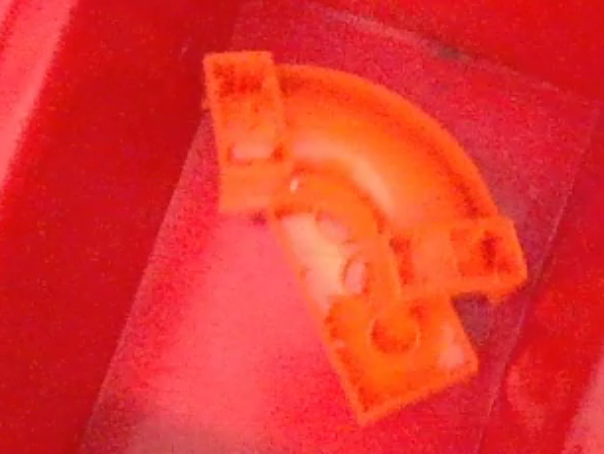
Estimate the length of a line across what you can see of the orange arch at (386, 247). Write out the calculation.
True span ~ 9.0 cm
Edges: (258, 52), (471, 375)
Span in the image = sqrt((471 - 258)**2 + (375 - 52)**2) = 387 px
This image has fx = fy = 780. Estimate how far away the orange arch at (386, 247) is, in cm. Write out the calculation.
Distance = focal length * true span / span in the image = 780 * 9.0 / 387 = 18.1 cm
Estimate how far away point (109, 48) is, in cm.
14.6
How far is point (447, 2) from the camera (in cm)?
17.3
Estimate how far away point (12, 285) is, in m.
0.143
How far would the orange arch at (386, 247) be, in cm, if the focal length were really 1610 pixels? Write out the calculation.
Distance = focal length * true span / span in the image = 1610 * 9.0 / 387 = 37.4 cm
